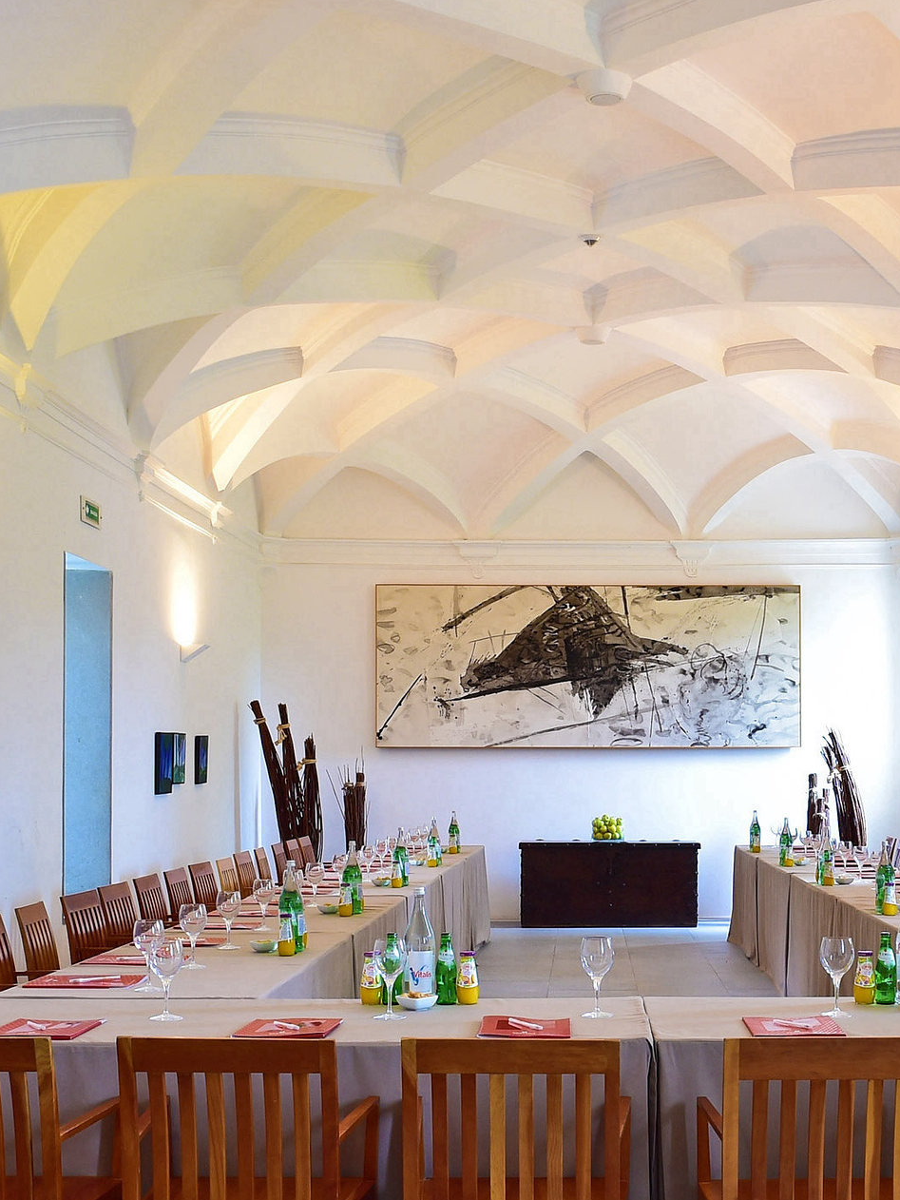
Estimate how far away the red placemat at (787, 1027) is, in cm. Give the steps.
Edges: (746, 1027), (838, 1025)
Actual size: about 26.4 cm
Apparent size = sqrt((838 - 746)^2 + (1027 - 1025)^2) = 92 px
Focal length: about 1270 px
Depth = focal length * actual size / apparent size = 1270 * 26.4 / 92 = 364.4 cm
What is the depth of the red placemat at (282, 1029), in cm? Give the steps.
Edges: (239, 1028), (337, 1027)
Actual size: about 27.9 cm
Apparent size = sqrt((337 - 239)^2 + (1028 - 1027)^2) = 98 px
Depth = focal length * actual size / apparent size = 1270 * 27.9 / 98 = 361.6 cm
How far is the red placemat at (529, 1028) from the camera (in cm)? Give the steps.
Edges: (480, 1026), (570, 1030)
Actual size: about 25.7 cm
Apparent size = sqrt((570 - 480)^2 + (1030 - 1026)^2) = 90 px
Depth = focal length * actual size / apparent size = 1270 * 25.7 / 90 = 362.7 cm
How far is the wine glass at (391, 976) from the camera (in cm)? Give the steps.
Edges: (394, 934), (387, 1019)
Actual size: about 26.1 cm
Apparent size = sqrt((394 - 387)^2 + (1019 - 934)^2) = 85 px
Depth = focal length * actual size / apparent size = 1270 * 26.1 / 85 = 390.0 cm
